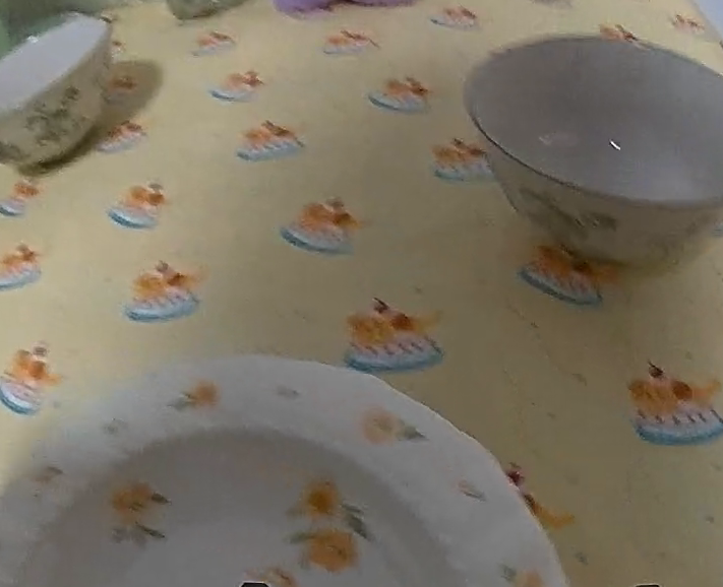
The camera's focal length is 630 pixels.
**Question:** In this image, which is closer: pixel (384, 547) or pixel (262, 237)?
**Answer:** pixel (384, 547)

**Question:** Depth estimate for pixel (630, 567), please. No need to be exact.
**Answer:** 18 centimetres

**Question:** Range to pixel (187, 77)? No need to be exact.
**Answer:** 43 centimetres

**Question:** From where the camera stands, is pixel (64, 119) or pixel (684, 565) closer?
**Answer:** pixel (684, 565)

